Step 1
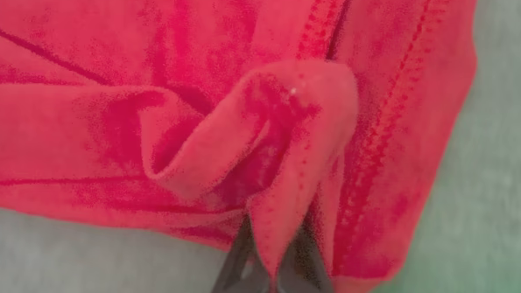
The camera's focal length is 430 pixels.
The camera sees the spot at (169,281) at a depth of 97 mm.
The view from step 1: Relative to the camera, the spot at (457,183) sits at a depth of 95 mm.
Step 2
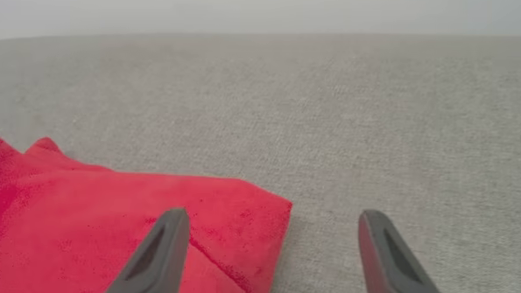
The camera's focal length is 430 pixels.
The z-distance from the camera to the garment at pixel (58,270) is 190 mm.
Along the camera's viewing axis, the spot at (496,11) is 486 mm out.
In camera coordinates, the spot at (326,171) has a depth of 257 mm.
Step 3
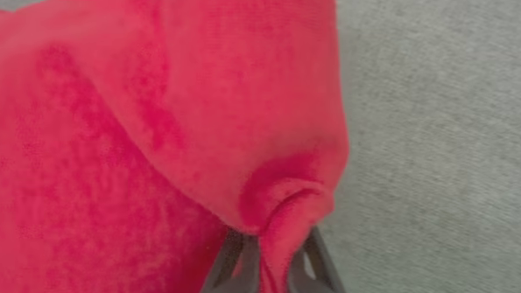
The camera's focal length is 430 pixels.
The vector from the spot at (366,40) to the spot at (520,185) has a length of 89 mm.
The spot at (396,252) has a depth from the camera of 169 mm.
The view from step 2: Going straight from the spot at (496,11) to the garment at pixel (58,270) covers 507 mm.
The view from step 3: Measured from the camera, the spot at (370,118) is 183 mm away.
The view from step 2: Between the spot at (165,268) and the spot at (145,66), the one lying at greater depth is the spot at (145,66).
